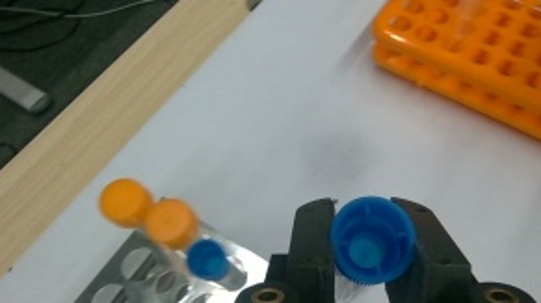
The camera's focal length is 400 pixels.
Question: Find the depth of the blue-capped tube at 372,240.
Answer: 8 cm

